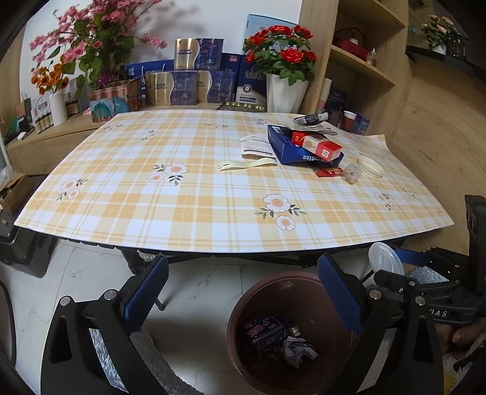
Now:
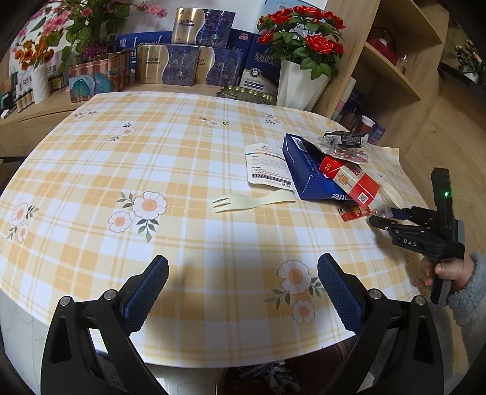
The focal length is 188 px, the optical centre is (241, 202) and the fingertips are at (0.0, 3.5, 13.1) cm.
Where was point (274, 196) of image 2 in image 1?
[260, 161]
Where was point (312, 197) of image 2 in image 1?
[289, 161]
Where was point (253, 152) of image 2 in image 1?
[245, 140]
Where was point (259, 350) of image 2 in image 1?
[252, 242]
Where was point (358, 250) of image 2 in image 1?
[332, 194]
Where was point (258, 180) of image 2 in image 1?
[247, 152]
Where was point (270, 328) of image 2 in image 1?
[259, 229]
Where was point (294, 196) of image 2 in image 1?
[275, 161]
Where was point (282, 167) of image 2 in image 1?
[266, 146]
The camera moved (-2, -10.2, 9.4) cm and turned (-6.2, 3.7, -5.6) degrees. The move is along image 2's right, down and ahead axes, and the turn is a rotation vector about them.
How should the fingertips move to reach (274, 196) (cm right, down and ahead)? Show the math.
Match in image 1: (260, 161)
Lens distortion: small
Without the rotation = (260, 161) rotated by (6.2, -3.7, 5.6) degrees = (253, 141)
Shift in y = 141 − 196 = -55 px
Pixels from centre = 141 − 202 = -61 px
Depth = (focal length × move down − pixels from centre × move ahead) ÷ shift = (188 × (-10.2) − (-61) × 9.4) ÷ (-55) = (-1917.6 − (-573.4)) ÷ (-55) = -1344.2 ÷ (-55) = 24.4 cm
Right of the camera = (x − centre x) × depth ÷ focal length = (274 − 241) × 24.4 ÷ 188 = 4.3 cm
Down from the camera = (y − centre y) × depth ÷ focal length = (196 − 202) × 24.4 ÷ 188 = -0.8 cm
From the fingertips = (right, down, depth) − fingertips = (4.3, -0.8, 24.4) − (0.0, 3.5, 13.1) = (4.3, -4.3, 11.3) cm
Would closing now pinch that exact spot? no
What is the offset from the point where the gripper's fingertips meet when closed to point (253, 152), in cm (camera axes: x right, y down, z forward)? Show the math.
Match in image 1: (245, 140)
Lens distortion: too large to triangulate
Depth ≈ 29.2 cm
Right of the camera = (x − centre x) × depth ÷ focal length = (253 − 241) × 29.2 ÷ 188 = 1.9 cm
Down from the camera = (y − centre y) × depth ÷ focal length = (152 − 202) × 29.2 ÷ 188 = -7.8 cm
From the fingertips = (right, down, depth) − fingertips = (1.9, -7.8, 29.2) − (0.0, 3.5, 13.1) = (1.9, -11.3, 16.1) cm
Would closing now pinch that exact spot? no
